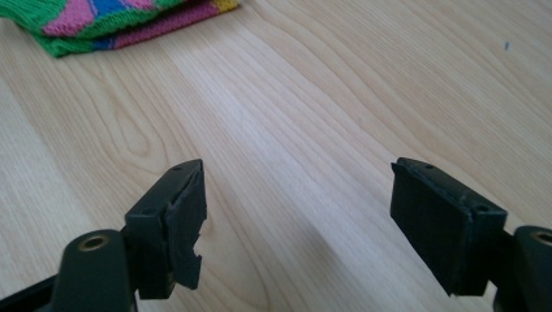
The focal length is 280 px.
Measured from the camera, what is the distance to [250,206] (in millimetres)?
134

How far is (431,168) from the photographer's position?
87mm

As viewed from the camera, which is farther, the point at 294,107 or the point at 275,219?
the point at 294,107

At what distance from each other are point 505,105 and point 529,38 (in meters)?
0.084

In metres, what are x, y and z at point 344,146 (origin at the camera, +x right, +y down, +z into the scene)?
(0.038, -0.005, 0.156)

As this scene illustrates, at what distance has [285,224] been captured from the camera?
13.3 cm

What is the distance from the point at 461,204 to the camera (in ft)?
0.219

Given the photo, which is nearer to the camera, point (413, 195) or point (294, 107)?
point (413, 195)

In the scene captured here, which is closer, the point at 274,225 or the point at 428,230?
the point at 428,230

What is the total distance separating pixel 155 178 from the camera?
133mm

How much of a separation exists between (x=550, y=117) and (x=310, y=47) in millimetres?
167

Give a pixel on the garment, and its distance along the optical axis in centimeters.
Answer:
[98,20], 14.5 centimeters

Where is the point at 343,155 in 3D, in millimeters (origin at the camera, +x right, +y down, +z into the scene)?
(36, 0, 153)

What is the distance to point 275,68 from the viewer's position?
173mm

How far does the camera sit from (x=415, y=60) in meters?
0.194

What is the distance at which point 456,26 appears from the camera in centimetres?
21.7

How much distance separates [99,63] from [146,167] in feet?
0.235

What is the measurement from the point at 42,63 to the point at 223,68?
0.096 m
